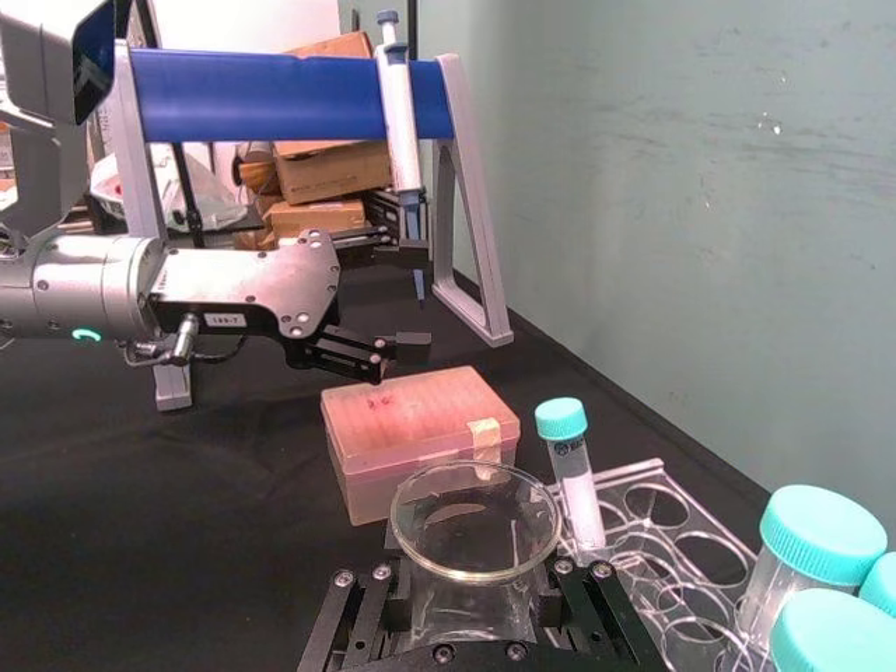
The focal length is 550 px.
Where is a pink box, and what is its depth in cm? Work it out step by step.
Location: (394, 427)
Endpoints: (331, 460), (513, 414)
Apparent size = √((513 − 331)² + (460 − 414)²) = 188 px
Physical size ≈ 11.9 cm
Depth = focal length × physical size ÷ apparent size = 550 × 11.9 ÷ 188 = 34.8 cm
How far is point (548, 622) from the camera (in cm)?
13.4
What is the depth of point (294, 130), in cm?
45.1
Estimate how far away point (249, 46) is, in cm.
228.4
